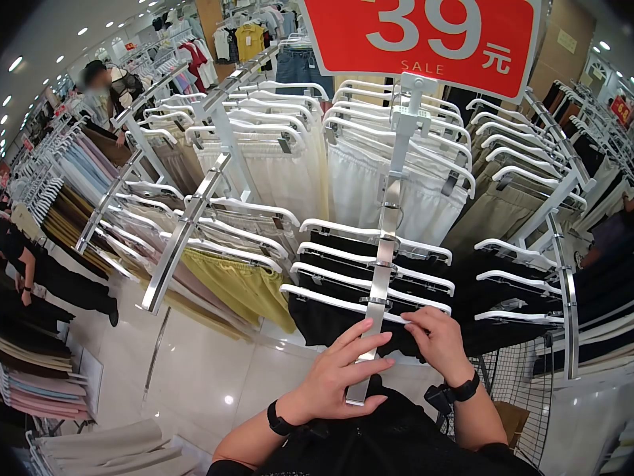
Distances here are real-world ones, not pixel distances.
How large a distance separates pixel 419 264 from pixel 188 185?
76.9 centimetres

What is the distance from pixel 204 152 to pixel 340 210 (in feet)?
1.437

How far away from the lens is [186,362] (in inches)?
52.08

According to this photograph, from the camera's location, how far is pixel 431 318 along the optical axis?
1.209 feet

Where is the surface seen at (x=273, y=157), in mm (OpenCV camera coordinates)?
(-107, -200, 574)

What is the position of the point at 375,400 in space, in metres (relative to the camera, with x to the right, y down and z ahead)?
(0.077, 0.215, 0.263)

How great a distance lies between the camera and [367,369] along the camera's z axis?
273 millimetres

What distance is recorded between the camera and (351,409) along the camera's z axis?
26.4cm

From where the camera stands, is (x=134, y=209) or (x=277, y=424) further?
(x=134, y=209)

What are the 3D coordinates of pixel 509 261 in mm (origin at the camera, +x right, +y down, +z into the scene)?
(558, 64, 540)

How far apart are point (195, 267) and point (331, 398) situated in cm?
63.1

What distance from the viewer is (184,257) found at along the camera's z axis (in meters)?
0.631

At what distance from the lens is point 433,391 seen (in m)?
0.328

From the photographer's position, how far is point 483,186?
1.733ft

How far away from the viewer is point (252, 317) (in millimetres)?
1326

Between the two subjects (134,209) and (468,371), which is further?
(134,209)

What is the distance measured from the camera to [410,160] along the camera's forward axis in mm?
514

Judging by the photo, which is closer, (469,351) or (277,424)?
(277,424)

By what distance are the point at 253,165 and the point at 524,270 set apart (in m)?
0.828

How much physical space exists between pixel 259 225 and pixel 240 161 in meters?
0.177

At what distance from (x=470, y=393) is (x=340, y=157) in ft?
1.886
